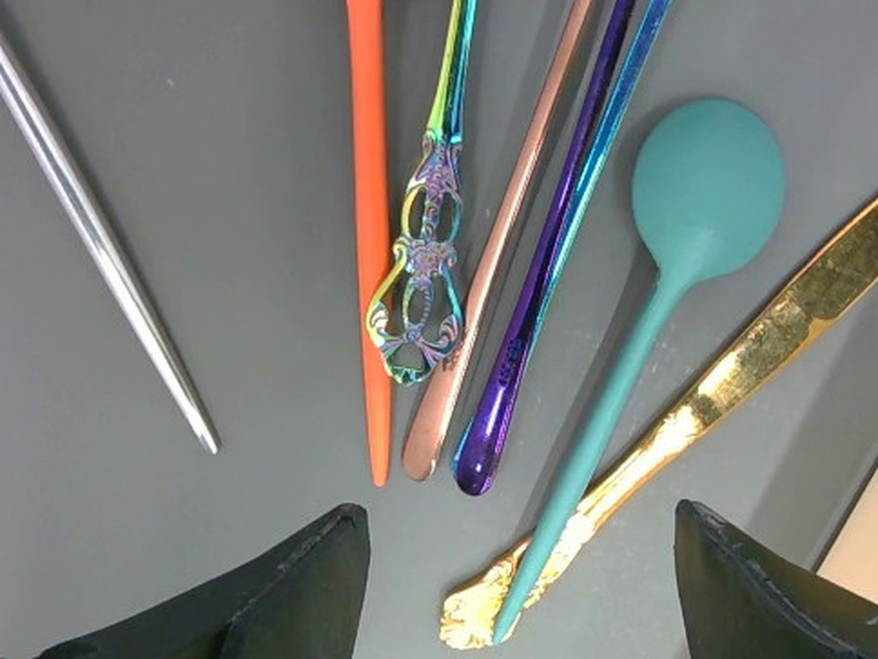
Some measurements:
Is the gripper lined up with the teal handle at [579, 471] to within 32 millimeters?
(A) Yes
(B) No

B

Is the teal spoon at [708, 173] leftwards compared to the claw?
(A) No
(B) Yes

A

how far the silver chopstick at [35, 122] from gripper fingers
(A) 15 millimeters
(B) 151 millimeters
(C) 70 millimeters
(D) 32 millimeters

B

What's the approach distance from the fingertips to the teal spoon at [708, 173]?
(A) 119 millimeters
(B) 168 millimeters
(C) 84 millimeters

C

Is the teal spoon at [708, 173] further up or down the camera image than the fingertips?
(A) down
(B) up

B

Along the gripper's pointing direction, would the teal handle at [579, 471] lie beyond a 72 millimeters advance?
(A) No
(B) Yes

A

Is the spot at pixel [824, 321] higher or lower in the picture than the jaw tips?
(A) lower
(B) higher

B

